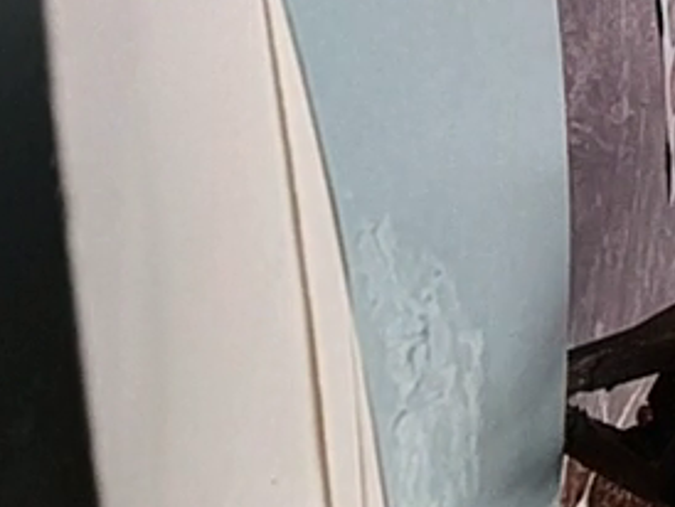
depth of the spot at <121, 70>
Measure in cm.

8.0 cm

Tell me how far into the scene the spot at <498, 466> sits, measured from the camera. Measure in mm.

183 mm

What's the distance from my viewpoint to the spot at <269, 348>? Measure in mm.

104 mm

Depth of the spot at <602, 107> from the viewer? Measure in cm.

26.2 cm

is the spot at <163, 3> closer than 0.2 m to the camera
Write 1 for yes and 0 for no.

1

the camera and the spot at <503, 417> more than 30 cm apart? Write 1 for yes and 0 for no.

0

